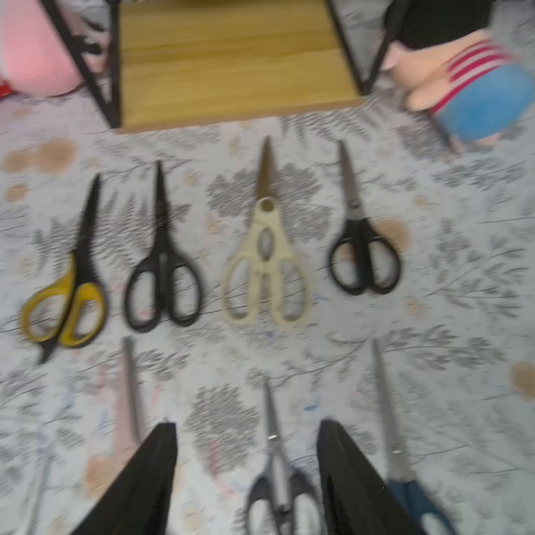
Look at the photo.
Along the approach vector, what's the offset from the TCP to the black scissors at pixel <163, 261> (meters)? About 0.196 m
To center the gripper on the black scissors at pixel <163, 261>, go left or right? Left
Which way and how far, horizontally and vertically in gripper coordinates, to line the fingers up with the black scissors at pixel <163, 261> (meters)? 0.082 m to the left, 0.035 m down
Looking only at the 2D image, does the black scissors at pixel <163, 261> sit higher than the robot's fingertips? Yes
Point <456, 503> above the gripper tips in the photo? No
